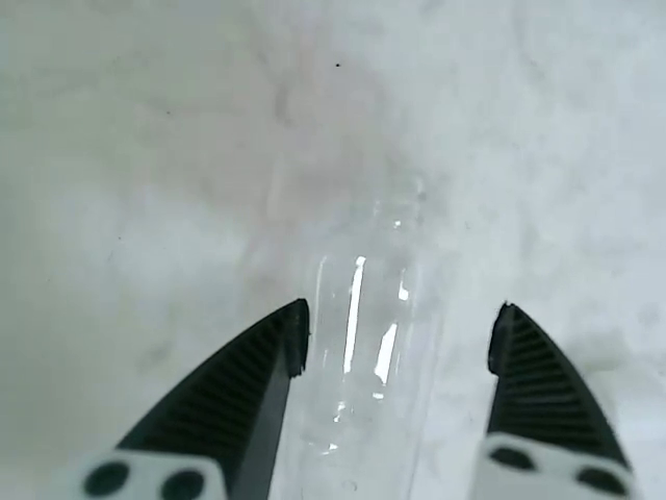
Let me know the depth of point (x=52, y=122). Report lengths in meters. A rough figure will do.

0.14

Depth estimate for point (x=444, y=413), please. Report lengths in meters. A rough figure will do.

0.17

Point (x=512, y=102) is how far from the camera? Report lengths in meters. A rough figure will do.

0.14

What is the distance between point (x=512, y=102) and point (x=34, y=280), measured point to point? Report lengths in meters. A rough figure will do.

0.16

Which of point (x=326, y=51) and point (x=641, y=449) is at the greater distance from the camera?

point (x=641, y=449)

